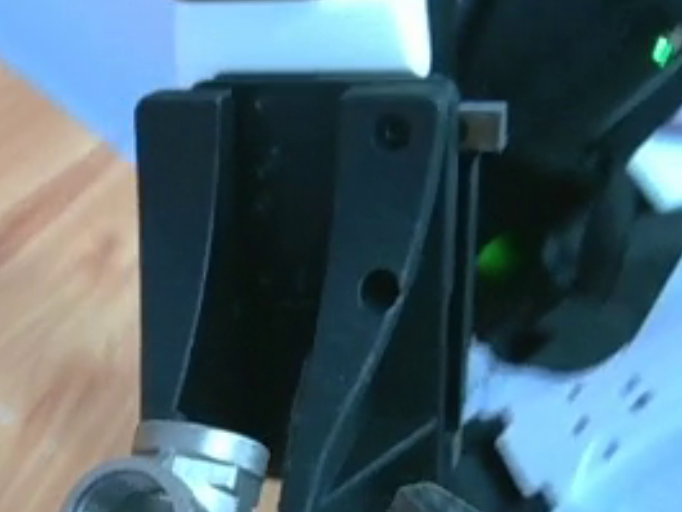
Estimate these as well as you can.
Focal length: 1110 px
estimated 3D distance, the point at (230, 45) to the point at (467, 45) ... 8.2 cm
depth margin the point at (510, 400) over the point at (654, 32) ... 26.8 cm
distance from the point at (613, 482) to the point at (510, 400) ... 6.1 cm
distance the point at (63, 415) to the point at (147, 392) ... 40.6 cm
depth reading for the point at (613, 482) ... 56.2 cm
